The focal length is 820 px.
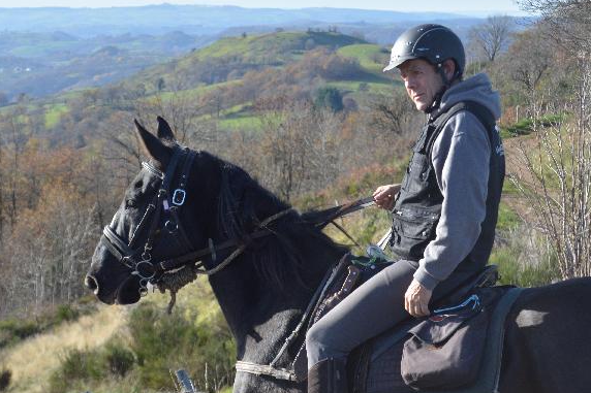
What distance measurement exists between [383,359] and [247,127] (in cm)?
6344

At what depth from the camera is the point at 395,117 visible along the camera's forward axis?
143 ft

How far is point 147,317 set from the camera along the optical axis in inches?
756

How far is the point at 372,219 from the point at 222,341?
6.07 m

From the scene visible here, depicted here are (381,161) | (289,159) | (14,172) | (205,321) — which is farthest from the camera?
(14,172)

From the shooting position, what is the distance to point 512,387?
138 inches

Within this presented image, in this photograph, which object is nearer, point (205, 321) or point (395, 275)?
point (395, 275)

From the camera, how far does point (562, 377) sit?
3413 millimetres

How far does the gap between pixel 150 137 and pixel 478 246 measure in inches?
72.3

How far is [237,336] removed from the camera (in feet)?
14.6

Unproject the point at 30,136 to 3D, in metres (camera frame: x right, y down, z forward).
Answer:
(-24.44, -5.54, 74.68)

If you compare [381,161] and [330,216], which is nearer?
[330,216]

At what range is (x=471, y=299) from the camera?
3.72 metres

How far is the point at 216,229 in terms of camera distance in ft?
14.8

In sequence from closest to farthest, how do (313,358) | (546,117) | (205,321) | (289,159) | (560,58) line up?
(313,358)
(546,117)
(205,321)
(560,58)
(289,159)

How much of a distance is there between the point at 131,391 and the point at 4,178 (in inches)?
1868

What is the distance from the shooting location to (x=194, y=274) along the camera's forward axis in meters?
4.59

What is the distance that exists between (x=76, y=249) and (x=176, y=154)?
41.1 metres

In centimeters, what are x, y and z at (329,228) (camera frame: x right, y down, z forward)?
(85, 82, 2089)

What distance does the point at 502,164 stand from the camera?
151 inches

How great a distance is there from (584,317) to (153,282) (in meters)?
2.25

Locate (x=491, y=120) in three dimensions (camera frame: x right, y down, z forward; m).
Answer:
(0.87, -0.34, 3.75)
